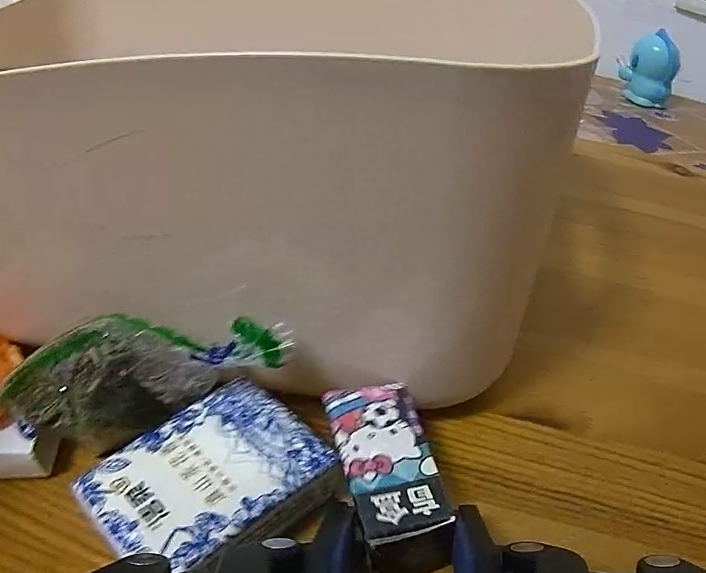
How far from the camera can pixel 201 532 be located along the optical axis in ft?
0.467

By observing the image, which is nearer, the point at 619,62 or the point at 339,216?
the point at 339,216

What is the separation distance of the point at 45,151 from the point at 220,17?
208mm

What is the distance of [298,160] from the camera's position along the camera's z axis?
140 mm

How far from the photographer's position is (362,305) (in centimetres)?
16.5

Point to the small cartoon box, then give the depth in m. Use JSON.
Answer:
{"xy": [393, 468], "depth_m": 0.143}

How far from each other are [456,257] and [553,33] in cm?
15.9

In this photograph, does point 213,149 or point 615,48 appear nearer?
point 213,149

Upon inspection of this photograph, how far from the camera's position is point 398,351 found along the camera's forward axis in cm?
17.5

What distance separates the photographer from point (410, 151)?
0.134m

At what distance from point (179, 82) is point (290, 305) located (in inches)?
2.67

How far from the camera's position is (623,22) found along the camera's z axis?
52.5 cm

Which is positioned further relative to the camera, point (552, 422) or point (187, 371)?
point (552, 422)

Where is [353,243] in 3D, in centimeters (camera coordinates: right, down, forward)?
(0.0, -1.1, 15.3)

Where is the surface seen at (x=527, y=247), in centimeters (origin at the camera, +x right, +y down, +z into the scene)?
(4.6, -1.1, 16.0)

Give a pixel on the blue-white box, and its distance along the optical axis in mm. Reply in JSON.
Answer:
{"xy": [211, 468], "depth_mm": 157}

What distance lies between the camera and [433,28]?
29.9 centimetres

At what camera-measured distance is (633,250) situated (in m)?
0.292

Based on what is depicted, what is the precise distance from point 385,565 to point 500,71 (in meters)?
0.114
